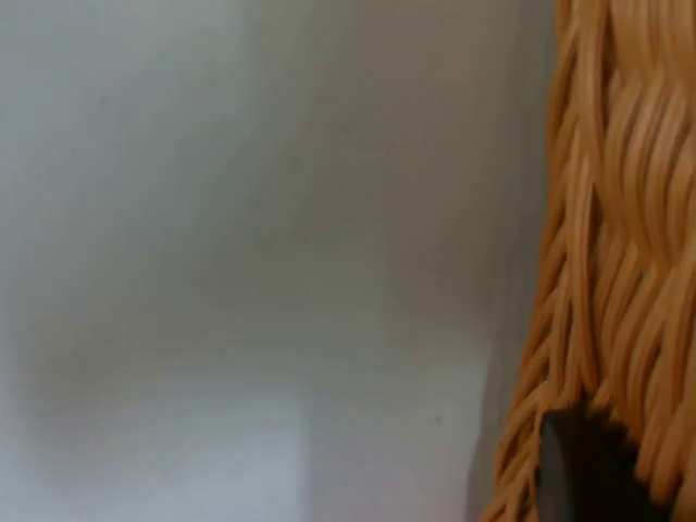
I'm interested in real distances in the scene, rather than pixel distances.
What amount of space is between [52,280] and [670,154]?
0.090 metres

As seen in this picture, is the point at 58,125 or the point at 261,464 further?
the point at 261,464

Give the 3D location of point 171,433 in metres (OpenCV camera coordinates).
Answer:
(-0.032, 0.028, 0.117)

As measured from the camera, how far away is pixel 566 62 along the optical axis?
0.372ft

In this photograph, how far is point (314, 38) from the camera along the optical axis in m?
0.105

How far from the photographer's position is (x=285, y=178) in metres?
0.111

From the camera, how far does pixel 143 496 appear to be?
0.391 ft

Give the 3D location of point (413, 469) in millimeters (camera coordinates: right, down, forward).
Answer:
(14, 45, 153)

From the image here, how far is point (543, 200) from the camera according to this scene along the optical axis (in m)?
0.143

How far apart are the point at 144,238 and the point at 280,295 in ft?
0.087

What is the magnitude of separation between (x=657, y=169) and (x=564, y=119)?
0.94 inches

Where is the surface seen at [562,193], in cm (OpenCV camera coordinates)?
(3.7, -1.4, 11.8)

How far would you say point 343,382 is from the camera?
0.438ft

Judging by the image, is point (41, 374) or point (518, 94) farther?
point (518, 94)

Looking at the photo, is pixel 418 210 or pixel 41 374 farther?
pixel 418 210

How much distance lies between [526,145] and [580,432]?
2.29 inches

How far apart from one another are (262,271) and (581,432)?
59mm

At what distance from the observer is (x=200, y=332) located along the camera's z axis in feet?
0.372

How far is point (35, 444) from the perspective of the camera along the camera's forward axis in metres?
0.105

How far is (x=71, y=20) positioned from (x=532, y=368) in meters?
0.097

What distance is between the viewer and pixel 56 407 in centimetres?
10.5
